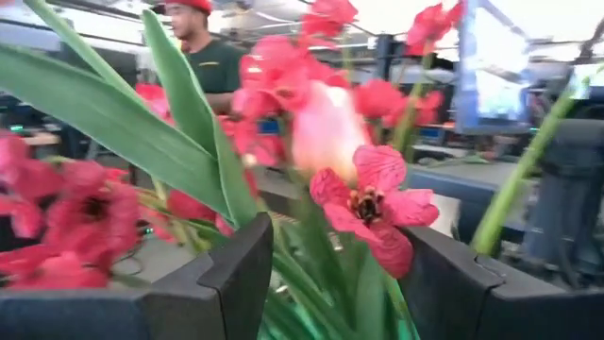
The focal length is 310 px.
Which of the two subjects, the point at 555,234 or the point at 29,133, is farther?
the point at 29,133

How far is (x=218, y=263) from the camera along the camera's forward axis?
6.8cm

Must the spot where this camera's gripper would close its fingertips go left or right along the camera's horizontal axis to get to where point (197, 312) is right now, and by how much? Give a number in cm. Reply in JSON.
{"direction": "left", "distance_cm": 2.7}

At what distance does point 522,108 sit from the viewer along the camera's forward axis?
44.44 inches

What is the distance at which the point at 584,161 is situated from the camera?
0.287 meters

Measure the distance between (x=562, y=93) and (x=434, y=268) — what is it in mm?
374

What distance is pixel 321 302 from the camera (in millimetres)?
120

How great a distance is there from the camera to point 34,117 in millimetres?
2249

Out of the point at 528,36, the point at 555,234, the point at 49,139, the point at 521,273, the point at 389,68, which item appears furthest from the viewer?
the point at 49,139

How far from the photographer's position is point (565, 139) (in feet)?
0.975

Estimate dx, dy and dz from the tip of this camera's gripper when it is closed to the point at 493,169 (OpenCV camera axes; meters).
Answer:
(0.580, -0.030, 0.841)

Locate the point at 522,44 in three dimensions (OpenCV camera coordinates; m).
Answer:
(0.796, -0.468, 1.105)

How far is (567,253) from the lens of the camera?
290 millimetres

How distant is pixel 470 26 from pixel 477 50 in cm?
7.1

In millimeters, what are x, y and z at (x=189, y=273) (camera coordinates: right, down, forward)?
(-24, 21, 64)

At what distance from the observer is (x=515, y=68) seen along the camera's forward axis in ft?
3.481

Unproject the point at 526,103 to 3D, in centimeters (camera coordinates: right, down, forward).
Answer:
(85.4, -26.8, 116.7)

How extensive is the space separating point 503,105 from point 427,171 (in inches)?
15.00

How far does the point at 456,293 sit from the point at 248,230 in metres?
0.055

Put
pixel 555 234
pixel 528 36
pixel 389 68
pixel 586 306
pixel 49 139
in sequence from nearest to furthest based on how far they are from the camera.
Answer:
pixel 586 306 < pixel 555 234 < pixel 389 68 < pixel 528 36 < pixel 49 139

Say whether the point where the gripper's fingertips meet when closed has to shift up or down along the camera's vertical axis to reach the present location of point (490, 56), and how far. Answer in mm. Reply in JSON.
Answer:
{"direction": "up", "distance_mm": 362}

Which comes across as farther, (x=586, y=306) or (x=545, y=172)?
(x=545, y=172)

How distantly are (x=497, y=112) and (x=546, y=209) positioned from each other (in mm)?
778

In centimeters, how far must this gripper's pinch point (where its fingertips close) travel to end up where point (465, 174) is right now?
87.0

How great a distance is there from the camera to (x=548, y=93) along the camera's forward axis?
0.346m

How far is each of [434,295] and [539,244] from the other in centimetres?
30.6
